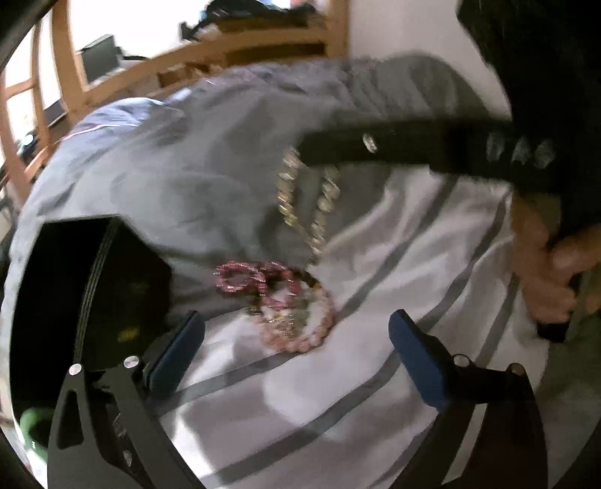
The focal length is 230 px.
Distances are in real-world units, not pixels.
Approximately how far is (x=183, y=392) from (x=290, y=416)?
0.062 m

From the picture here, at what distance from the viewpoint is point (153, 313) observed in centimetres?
12.1

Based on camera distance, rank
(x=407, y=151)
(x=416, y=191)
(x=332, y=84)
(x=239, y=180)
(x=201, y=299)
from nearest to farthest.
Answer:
1. (x=407, y=151)
2. (x=201, y=299)
3. (x=416, y=191)
4. (x=239, y=180)
5. (x=332, y=84)

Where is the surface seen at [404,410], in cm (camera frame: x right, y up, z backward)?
(5.6, -8.5, -9.3)

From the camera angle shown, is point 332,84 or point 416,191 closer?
point 416,191

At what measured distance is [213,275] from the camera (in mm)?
167

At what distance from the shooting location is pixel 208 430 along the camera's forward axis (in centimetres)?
8.7

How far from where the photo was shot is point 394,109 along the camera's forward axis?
1.289 feet

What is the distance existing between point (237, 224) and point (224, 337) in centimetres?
9.2

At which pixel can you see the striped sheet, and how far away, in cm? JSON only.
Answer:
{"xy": [376, 376], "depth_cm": 10.9}

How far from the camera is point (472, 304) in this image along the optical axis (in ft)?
0.359

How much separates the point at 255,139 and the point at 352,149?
0.151 metres

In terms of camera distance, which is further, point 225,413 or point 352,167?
point 352,167

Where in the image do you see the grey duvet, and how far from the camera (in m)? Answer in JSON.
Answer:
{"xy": [188, 169], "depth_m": 0.191}

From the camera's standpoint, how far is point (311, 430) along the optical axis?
88mm

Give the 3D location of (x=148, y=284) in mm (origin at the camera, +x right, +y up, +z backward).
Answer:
(-91, -20, -117)

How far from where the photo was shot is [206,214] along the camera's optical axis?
0.180 meters

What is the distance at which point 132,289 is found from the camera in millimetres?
102

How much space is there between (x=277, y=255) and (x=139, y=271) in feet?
0.347
